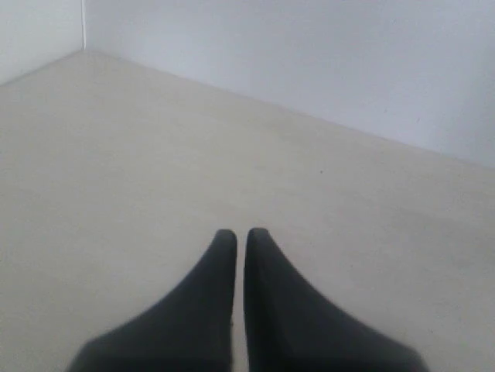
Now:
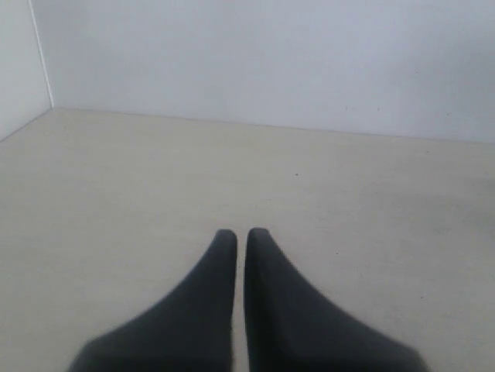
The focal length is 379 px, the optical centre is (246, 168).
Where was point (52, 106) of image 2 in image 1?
[83, 47]
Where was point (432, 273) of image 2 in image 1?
[447, 305]
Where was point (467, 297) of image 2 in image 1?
[479, 337]
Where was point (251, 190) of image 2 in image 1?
[273, 178]
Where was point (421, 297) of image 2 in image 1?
[432, 327]
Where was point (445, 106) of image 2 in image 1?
[488, 131]
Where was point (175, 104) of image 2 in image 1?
[209, 73]
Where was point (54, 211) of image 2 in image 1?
[71, 160]
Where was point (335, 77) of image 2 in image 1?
[380, 77]
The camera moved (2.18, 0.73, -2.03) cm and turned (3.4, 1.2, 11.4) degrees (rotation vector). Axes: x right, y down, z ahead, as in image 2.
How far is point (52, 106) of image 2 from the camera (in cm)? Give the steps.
Match in image 1: (83, 47)
Lens distortion: small
Without the rotation = (83, 47) rotated by (-3.4, -1.2, -11.4) degrees = (58, 105)
Shift in x = 58 − 52 = 6 px, too small to triangulate
Estimated depth ≈ 74.1 cm
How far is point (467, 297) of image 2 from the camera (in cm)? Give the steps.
Match in image 1: (479, 337)
Lens distortion: small
Without the rotation = (479, 337) rotated by (-3.4, -1.2, -11.4) degrees = (505, 312)
Shift in x = 505 − 467 = 38 px
Pixels from centre = 505 − 246 = 259 px
Depth = (focal length × move right − pixels from centre × move ahead) ÷ shift = (379 × 2.18 − 259 × (-2.03)) ÷ 38 = (826.22 − (-525.77)) ÷ 38 = 1351.99 ÷ 38 = 35.6 cm
